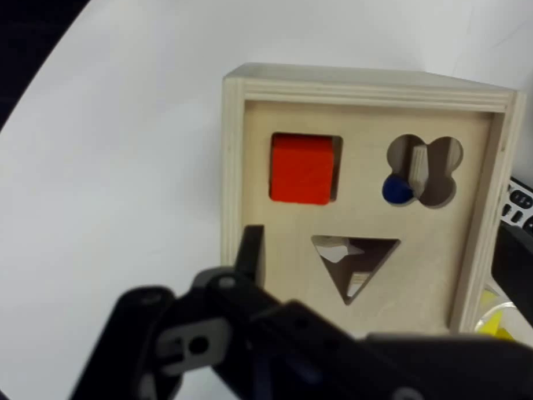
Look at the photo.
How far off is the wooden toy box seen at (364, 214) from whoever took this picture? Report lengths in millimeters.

221mm

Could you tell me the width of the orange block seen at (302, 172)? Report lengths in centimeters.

3.1cm

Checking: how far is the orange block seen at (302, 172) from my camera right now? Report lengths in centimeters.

20.3cm

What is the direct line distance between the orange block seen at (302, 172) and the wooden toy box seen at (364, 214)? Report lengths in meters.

0.043m

